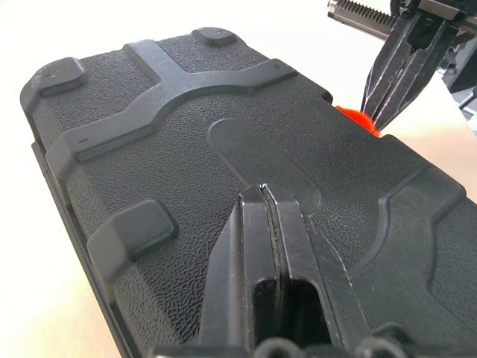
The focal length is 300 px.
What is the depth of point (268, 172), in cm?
12.7
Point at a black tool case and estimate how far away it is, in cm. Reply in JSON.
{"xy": [237, 218], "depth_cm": 7.7}
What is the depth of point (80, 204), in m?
0.114
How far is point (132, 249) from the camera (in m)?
0.097
